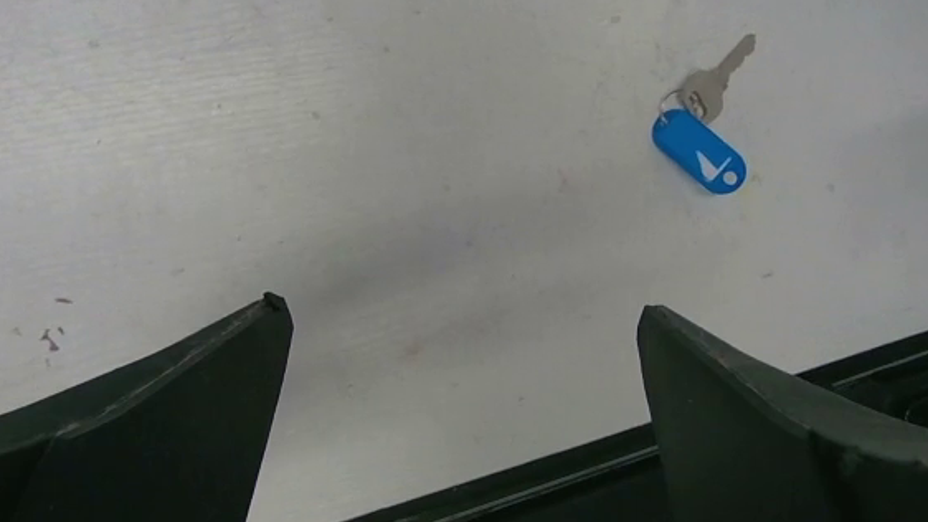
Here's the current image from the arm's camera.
Input: distance from camera to the key at column 717, row 80?
Output: 310 mm
Input: Looking at the image, is the key at column 717, row 80 situated on the gripper's left or right?
Output: right
